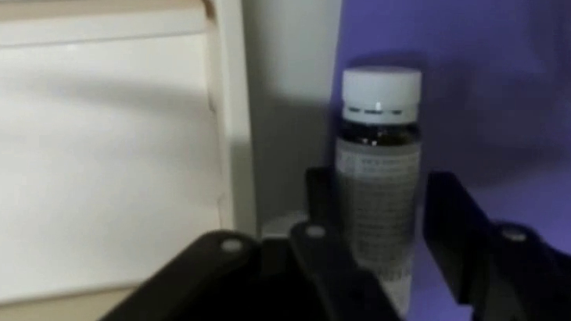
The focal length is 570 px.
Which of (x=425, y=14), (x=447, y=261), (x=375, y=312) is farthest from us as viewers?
(x=425, y=14)

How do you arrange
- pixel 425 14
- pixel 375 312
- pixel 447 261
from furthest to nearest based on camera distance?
pixel 425 14 > pixel 447 261 > pixel 375 312

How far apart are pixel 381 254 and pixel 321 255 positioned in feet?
0.191

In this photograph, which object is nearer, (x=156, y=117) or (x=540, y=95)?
(x=156, y=117)

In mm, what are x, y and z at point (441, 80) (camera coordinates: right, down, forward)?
(50, -26, 183)

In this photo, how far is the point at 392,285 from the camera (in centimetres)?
17.5

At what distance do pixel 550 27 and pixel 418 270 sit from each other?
92mm

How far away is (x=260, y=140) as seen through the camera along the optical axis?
7.01 inches

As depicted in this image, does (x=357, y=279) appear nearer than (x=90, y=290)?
Yes

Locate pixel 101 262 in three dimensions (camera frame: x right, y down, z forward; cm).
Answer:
(-5.8, 3.2, 18.0)

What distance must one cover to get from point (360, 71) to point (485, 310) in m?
0.075

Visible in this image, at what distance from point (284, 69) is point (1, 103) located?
0.081 metres

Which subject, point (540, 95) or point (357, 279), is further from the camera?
point (540, 95)

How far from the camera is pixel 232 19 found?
0.151 m

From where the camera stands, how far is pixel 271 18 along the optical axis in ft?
0.547

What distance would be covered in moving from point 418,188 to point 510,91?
0.144 ft

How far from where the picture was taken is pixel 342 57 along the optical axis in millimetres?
174

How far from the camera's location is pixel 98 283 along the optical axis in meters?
0.182

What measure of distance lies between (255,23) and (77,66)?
0.052 m

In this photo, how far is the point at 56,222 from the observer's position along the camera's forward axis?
17.3 centimetres

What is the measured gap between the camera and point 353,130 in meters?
0.168

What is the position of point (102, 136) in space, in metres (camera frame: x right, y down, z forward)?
(-0.053, -0.007, 0.167)

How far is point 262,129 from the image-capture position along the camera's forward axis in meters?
0.177
